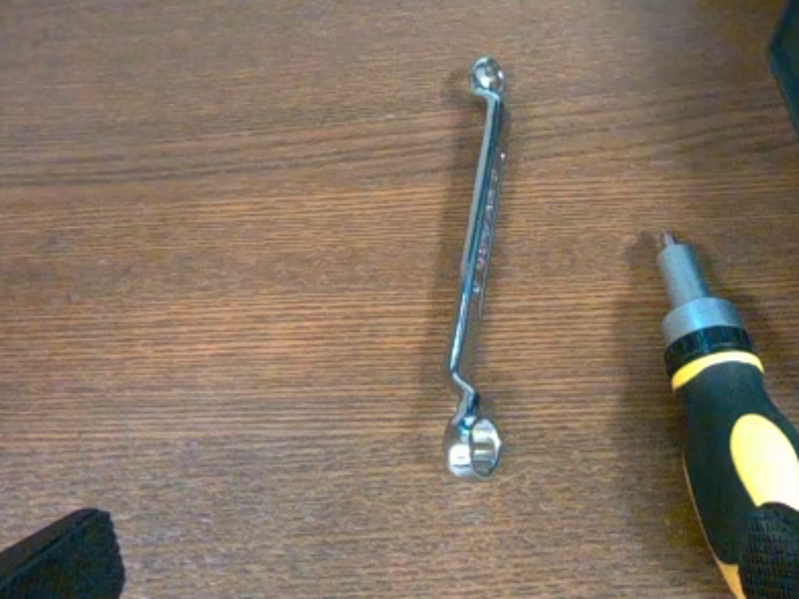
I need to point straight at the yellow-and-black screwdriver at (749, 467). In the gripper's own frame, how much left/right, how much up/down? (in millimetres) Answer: 76 millimeters to the right / 32 millimeters down
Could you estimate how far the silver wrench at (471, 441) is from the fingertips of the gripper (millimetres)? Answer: Roughly 99 millimeters
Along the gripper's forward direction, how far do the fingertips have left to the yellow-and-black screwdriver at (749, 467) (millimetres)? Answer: Roughly 55 millimeters
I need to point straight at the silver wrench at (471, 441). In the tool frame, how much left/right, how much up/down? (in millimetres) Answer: 11 millimeters to the right / 48 millimeters down
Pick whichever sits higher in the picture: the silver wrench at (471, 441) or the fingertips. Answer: The silver wrench at (471, 441)
